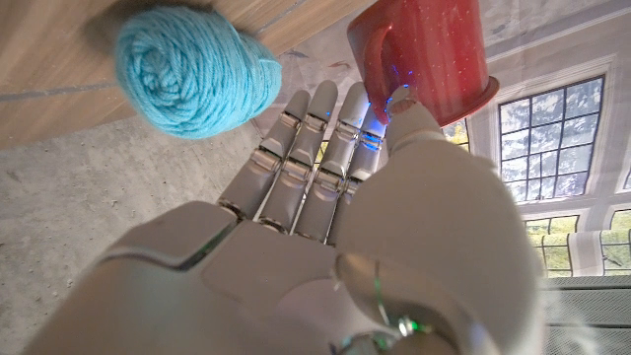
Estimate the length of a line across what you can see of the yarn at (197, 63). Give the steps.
Physical size ≈ 11.3 cm
Edge pixels: (153, 125), (228, 21)
Apparent size = √((228 − 153)² + (125 − 21)²) = 128 px
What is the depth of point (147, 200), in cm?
48.0
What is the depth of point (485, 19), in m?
0.45
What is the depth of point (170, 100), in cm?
17.6
